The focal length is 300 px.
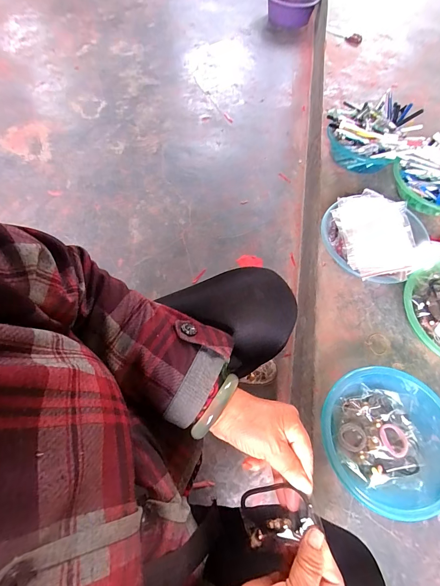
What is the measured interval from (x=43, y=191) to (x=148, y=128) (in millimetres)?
470

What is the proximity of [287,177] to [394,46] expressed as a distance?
2.276 feet

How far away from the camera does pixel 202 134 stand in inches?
45.07

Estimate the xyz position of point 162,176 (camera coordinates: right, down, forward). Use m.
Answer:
(-0.200, -0.404, 1.053)

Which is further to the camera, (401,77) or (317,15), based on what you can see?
(317,15)

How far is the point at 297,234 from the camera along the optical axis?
1.000m

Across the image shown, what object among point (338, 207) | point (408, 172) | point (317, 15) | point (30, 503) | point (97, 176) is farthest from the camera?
point (317, 15)

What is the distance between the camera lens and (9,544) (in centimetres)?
13.9

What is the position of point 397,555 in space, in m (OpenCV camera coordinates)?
(0.289, 0.428, 0.493)

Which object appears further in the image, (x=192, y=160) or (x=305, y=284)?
(x=192, y=160)

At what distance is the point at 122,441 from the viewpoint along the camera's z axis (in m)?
0.214

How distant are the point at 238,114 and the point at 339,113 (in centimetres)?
51.8

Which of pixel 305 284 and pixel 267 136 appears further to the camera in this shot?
pixel 267 136

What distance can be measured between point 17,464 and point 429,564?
2.142 ft

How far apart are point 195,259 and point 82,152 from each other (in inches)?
25.41

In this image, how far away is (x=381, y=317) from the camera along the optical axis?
67.4 cm

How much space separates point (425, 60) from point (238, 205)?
828 millimetres

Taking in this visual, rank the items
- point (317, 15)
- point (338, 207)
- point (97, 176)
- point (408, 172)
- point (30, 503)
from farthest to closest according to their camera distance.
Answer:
point (317, 15), point (97, 176), point (408, 172), point (338, 207), point (30, 503)

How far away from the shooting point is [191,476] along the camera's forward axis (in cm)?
33.7

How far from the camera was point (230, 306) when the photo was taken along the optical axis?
0.365 m

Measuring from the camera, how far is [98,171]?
108.8 cm

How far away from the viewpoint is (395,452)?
524mm

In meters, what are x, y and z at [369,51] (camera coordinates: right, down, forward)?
(0.556, -0.897, 1.126)
